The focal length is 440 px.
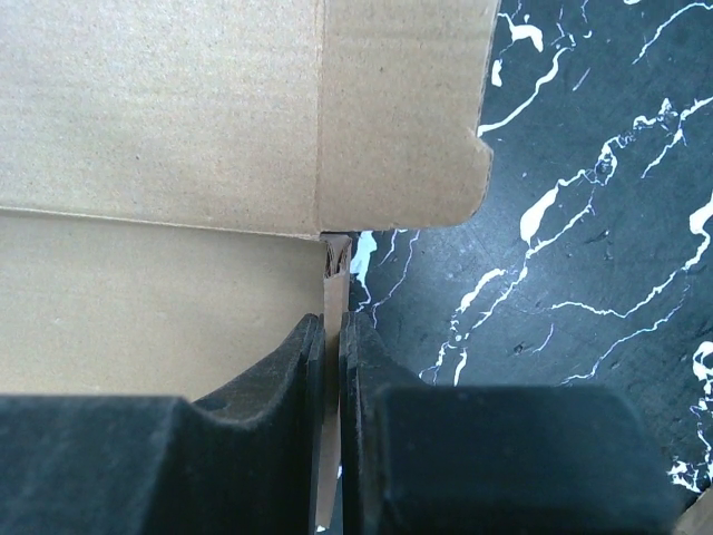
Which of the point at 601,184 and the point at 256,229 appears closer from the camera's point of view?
the point at 256,229

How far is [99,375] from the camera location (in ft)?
0.631

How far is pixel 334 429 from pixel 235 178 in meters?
0.079

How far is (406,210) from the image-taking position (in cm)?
11.0

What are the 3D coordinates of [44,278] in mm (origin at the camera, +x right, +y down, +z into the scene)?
(-128, 3, 178)

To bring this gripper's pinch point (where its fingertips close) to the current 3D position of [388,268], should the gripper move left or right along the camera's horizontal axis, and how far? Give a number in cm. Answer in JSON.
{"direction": "right", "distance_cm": 2.2}

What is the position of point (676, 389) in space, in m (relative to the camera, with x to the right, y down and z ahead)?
(0.145, 0.053, 0.196)

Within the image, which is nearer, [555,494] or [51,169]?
[555,494]

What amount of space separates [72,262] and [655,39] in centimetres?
25.9

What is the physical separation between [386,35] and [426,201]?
39 millimetres

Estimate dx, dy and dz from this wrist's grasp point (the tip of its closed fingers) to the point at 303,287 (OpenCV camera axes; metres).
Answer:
(-0.013, -0.011, 0.022)

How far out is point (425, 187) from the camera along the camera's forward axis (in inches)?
4.23

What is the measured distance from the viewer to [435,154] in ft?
0.343

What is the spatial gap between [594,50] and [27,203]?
0.220 metres

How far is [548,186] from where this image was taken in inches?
7.57

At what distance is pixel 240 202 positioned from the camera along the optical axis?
0.119 metres

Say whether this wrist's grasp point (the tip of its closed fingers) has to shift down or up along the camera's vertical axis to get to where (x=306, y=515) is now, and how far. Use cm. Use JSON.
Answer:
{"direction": "down", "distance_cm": 3.8}

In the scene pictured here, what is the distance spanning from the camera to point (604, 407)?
34 millimetres

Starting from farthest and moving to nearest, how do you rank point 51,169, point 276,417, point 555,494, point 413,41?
point 51,169
point 413,41
point 276,417
point 555,494

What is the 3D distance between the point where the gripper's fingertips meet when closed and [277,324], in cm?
3.6

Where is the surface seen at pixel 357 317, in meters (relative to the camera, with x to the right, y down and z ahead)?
(0.000, 0.014, 0.134)

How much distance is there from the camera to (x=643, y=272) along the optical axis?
193 mm

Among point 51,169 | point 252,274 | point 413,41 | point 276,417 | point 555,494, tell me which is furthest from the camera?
point 252,274

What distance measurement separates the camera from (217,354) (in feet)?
0.603

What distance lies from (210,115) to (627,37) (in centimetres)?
18.0

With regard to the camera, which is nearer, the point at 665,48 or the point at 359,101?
the point at 359,101

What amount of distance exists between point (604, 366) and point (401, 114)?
0.526 ft
